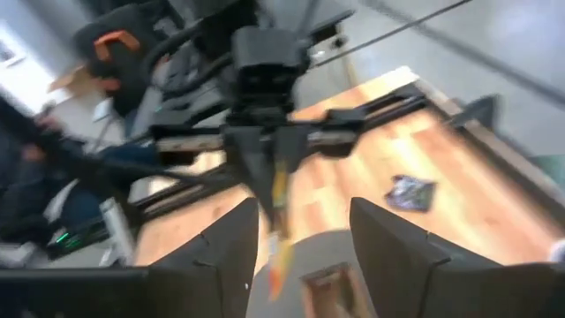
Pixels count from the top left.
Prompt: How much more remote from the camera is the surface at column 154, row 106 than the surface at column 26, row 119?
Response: Close to 495 millimeters.

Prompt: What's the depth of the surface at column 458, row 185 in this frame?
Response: Approximately 479 millimeters.

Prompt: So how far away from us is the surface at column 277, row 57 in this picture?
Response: Approximately 205 millimeters.

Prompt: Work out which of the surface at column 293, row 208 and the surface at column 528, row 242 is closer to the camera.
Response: The surface at column 528, row 242 is in front.

